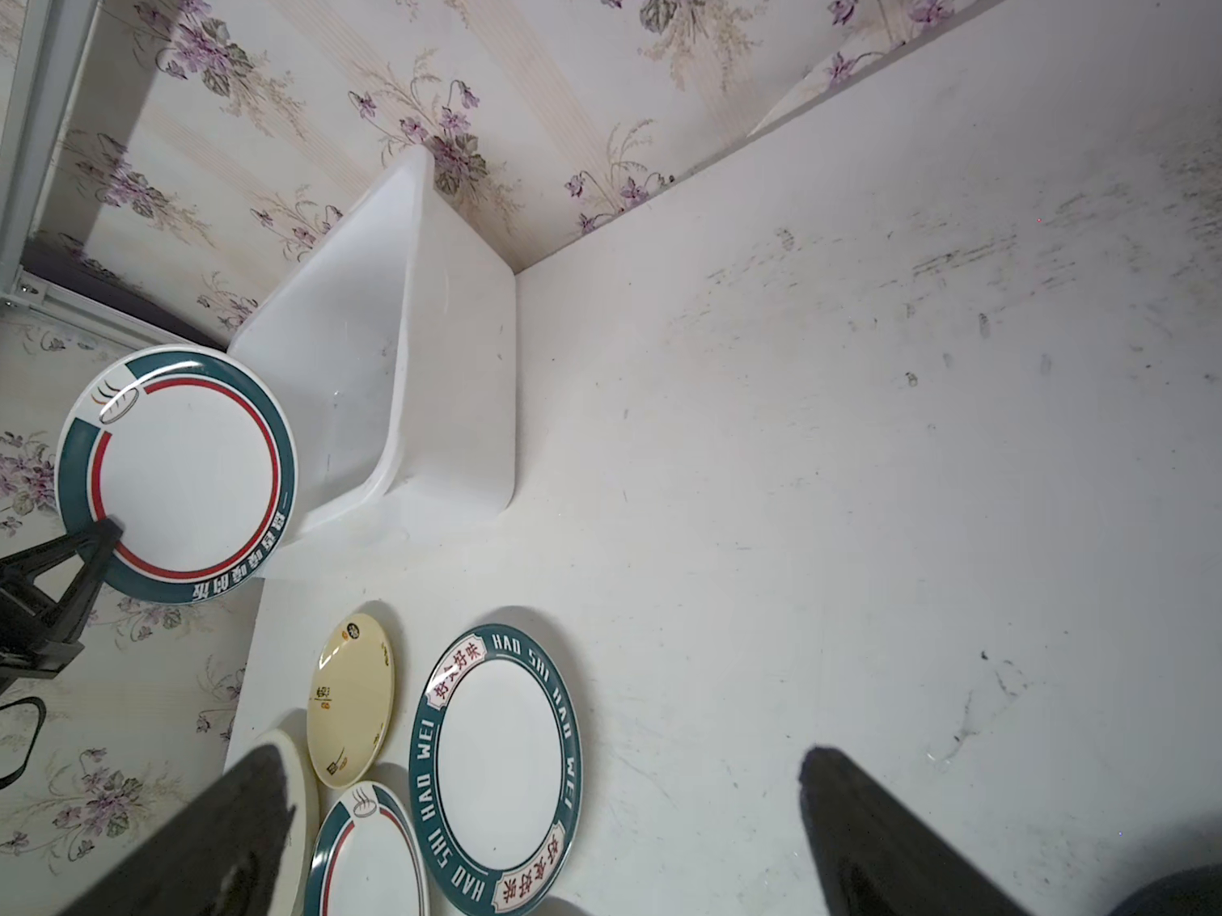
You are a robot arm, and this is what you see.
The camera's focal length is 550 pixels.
Verify: width of the patterned plate at (175, 439) > 4 inches? (yes/no)

yes

Tell me the distance between the camera and the patterned plate at (175, 439). (Unit: inches)

16.3 inches or so.

